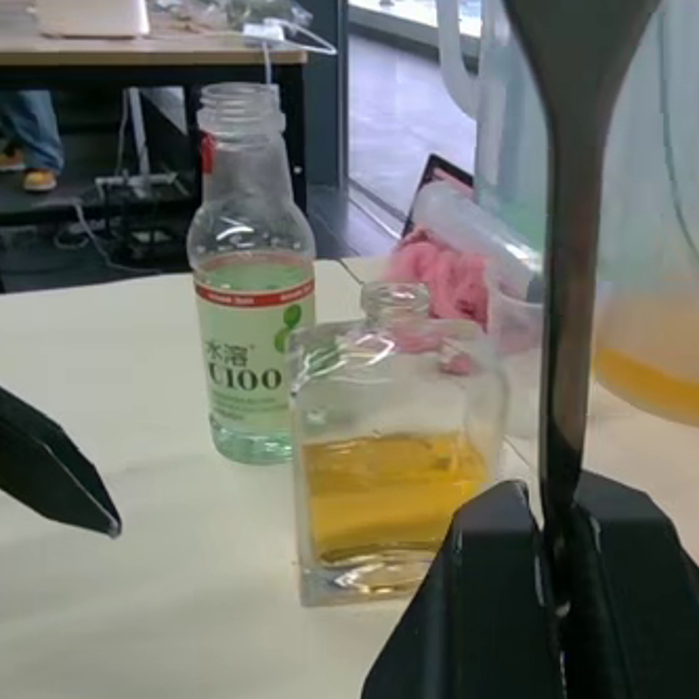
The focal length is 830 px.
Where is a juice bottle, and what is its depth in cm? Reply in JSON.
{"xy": [255, 278], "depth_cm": 41.2}
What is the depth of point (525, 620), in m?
0.067
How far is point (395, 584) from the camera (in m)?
0.381
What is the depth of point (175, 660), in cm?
34.0
